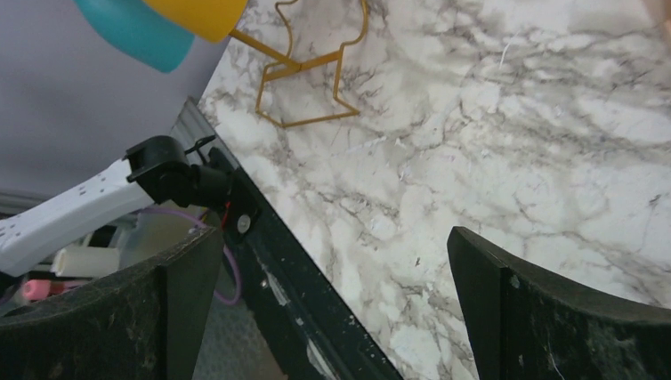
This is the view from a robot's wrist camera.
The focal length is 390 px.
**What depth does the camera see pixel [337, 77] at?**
50.6 centimetres

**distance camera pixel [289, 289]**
49.4 centimetres

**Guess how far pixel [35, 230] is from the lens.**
49.9 centimetres

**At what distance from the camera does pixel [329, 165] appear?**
48.7 centimetres

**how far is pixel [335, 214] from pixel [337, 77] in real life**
18.2 centimetres

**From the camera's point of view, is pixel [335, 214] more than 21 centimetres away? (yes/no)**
yes

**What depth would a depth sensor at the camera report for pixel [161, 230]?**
77.5 centimetres

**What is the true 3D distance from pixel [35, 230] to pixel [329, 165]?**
38.2 centimetres

